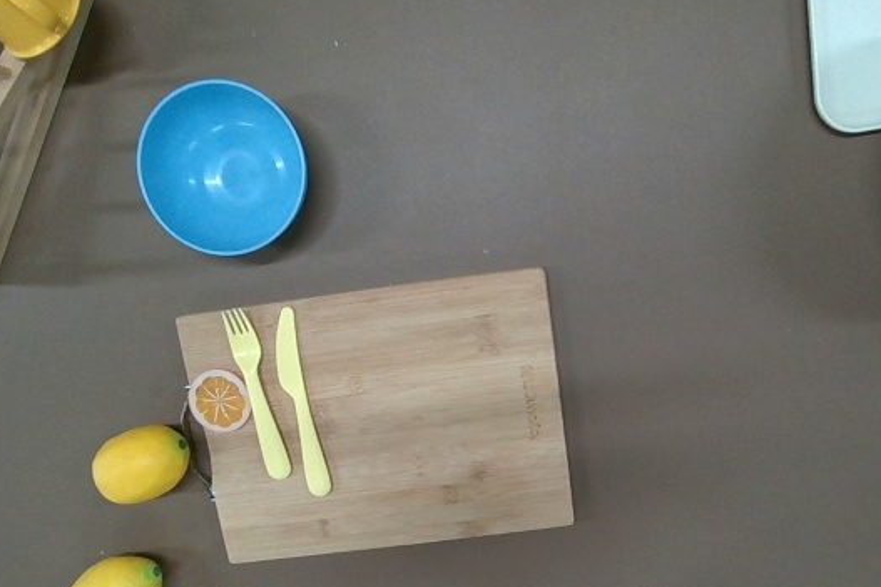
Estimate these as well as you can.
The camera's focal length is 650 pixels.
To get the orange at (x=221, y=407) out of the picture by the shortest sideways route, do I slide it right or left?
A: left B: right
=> A
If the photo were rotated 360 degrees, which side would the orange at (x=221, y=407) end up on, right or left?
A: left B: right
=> A
